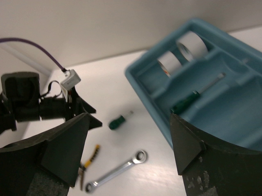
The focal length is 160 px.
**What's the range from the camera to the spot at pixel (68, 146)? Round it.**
approx. 0.11m

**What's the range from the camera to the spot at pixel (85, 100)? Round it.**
approx. 0.70m

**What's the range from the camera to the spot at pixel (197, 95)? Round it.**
approx. 0.46m

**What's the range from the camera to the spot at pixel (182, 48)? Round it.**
approx. 0.52m

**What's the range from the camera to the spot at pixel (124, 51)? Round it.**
approx. 0.72m

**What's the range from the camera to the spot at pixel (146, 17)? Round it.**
approx. 0.54m

